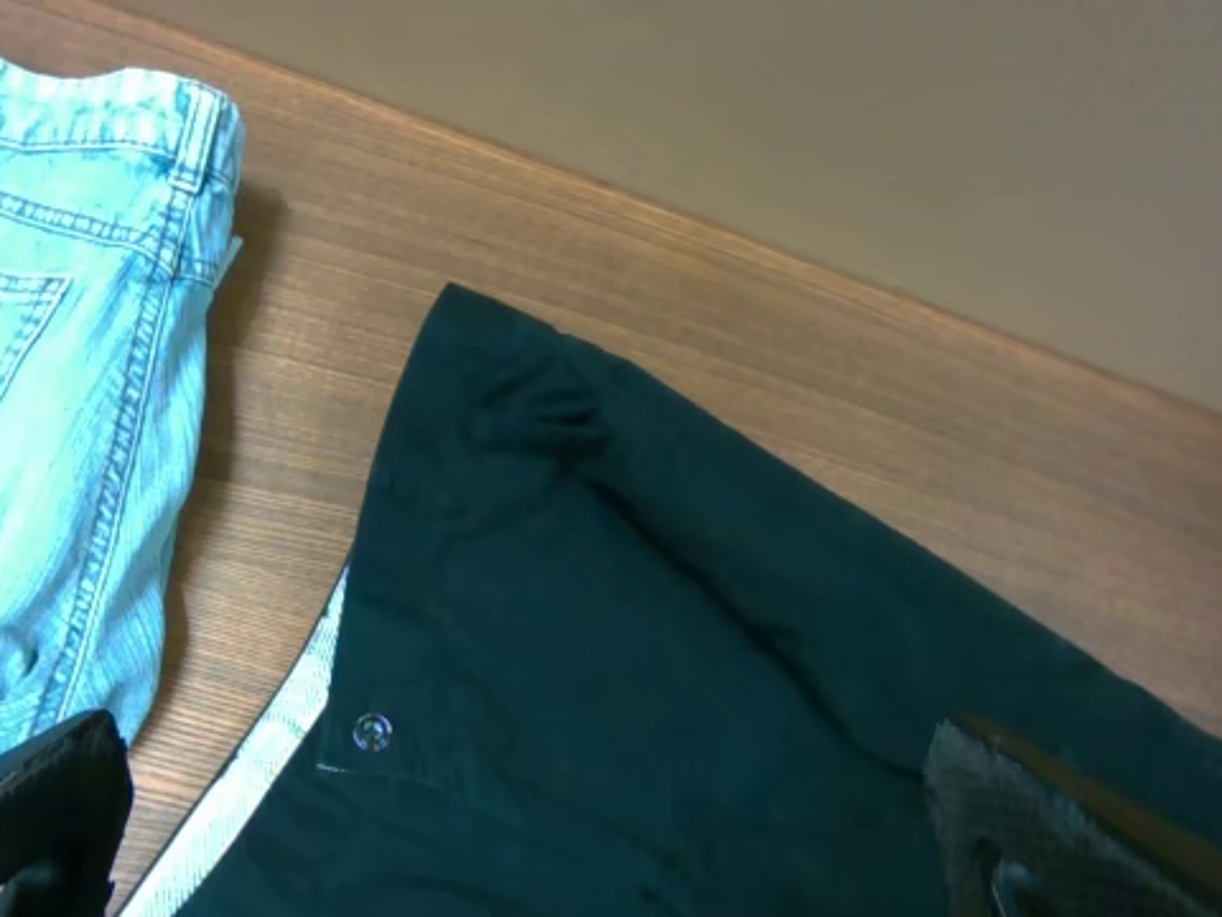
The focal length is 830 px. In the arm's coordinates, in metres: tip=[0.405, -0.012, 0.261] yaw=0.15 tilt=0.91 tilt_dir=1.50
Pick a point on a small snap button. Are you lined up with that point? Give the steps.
Small snap button: pixel (370, 734)
Where the gripper would land if lowered straight down: (346, 807)
Offset right in the image ≈ 0.007 m
Offset up in the image ≈ 0.028 m
Image right, in the arm's axes = (cos(yaw), sin(yaw)) = (cos(0.15), sin(0.15)) = (0.989, 0.149)
Image up, in the arm's axes = (-sin(yaw), cos(yaw)) = (-0.149, 0.989)
Move = offset right × image right + offset up × image up = 0.007 × (0.989, 0.149) + 0.028 × (-0.149, 0.989) = (0.003, 0.029) m
Goal = tip + move = (0.405, -0.012) + (0.003, 0.029) = (0.408, 0.017) m
Distance to move = √(0.003² + 0.029²) = 0.029 m
Lined up (within 0.02 m)? 0.029 ≥ 0.02, so no
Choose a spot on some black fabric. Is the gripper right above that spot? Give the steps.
Black fabric: pixel (665, 658)
Where the gripper would land if lowered straight down: (346, 807)
Offset right in the image ≈ 0.145 m
Offset up in the image ≈ 0.068 m
Image right, in the arm's axes = (cos(yaw), sin(yaw)) = (cos(0.15), sin(0.15)) = (0.989, 0.149)
Image up, in the arm's axes = (-sin(yaw), cos(yaw)) = (-0.149, 0.989)
Move = offset right × image right + offset up × image up = 0.145 × (0.989, 0.149) + 0.068 × (-0.149, 0.989) = (0.133, 0.089) m
Goal = tip + move = (0.405, -0.012) + (0.133, 0.089) = (0.538, 0.077) m
Distance to move = √(0.133² + 0.089²) = 0.160 m
Lined up (within 0.02 m)? 0.160 ≥ 0.02, so no
